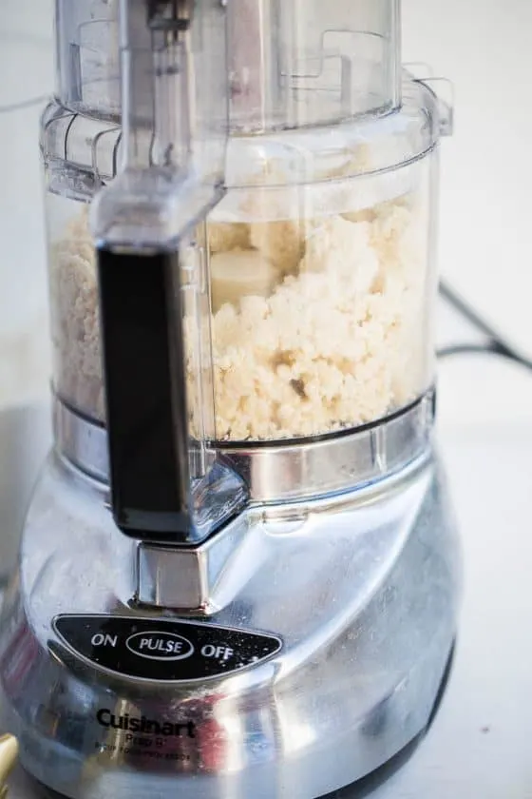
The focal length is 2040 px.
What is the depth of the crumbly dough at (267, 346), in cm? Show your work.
Endpoints: (57, 327), (426, 315)
Physical size ≈ 14.8 cm
Apparent size = √((426 − 57)² + (327 − 315)²) = 369 px
Depth = focal length × physical size / apparent size = 2040 × 14.8 / 369 = 81.8 cm
